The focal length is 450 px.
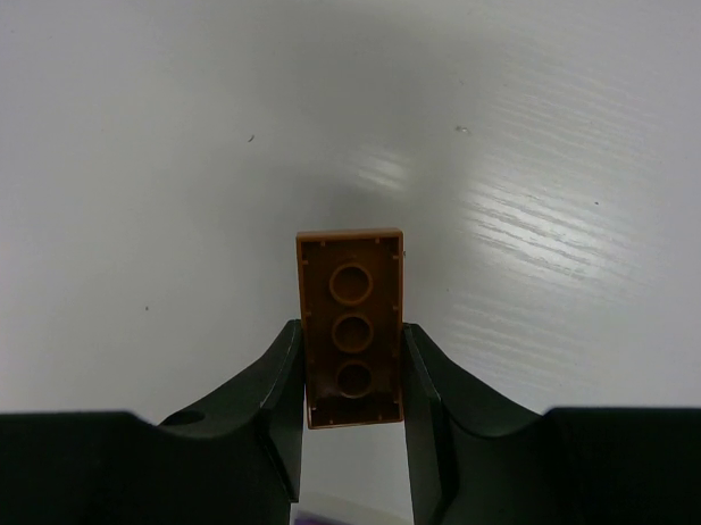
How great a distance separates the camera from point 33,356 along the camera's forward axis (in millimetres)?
211

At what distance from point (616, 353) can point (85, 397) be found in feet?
0.765

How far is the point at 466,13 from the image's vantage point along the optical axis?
5.96 inches

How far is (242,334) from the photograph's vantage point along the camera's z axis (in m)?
0.192

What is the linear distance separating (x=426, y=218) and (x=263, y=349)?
8.8 centimetres

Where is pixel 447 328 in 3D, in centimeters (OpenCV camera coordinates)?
(3.9, 2.6, 17.7)

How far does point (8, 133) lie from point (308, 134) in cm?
12.7

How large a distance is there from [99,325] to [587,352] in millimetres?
207

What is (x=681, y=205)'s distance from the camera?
154 mm

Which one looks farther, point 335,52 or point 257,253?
point 257,253

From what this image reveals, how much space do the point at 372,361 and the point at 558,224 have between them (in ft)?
0.282

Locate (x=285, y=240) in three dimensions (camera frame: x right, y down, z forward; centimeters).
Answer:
(-2.6, -0.9, 17.9)

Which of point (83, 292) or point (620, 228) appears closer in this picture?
point (620, 228)

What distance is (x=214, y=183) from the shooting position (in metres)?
0.179

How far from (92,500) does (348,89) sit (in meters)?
0.155

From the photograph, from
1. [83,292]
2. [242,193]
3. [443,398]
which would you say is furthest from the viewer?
[83,292]

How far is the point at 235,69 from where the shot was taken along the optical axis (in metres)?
0.168

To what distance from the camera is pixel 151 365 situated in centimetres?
20.2

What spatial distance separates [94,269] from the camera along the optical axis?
0.196 meters

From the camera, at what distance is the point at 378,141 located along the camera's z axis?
0.165 metres

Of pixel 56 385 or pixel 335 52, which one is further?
pixel 56 385

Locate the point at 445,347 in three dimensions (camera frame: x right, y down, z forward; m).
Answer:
(0.038, 0.034, 0.179)

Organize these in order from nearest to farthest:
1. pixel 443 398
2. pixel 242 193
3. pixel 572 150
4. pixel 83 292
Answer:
pixel 443 398 < pixel 572 150 < pixel 242 193 < pixel 83 292
